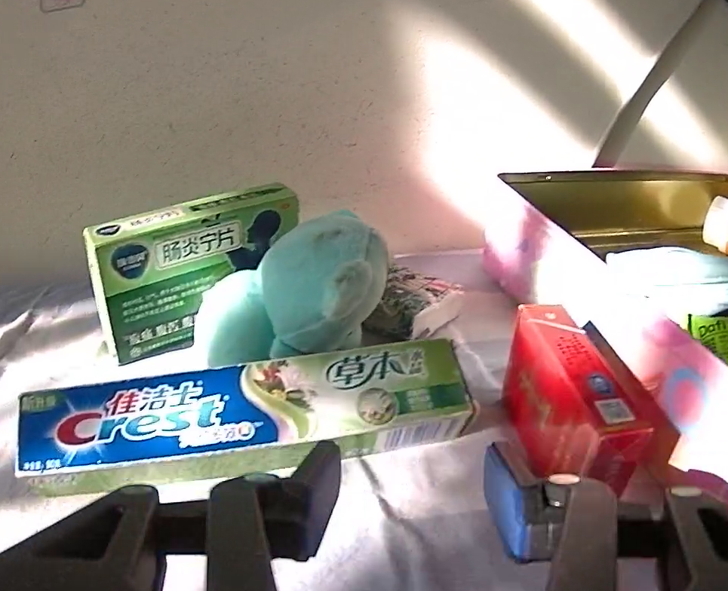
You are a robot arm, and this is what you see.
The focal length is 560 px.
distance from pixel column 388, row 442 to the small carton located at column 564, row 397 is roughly 78 millimeters
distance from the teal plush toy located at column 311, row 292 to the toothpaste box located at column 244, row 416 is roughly 60 millimeters
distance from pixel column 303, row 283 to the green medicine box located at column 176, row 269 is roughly 90 millimeters
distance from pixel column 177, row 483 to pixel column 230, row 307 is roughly 85 millimeters
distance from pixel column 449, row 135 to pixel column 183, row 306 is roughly 218 millimeters
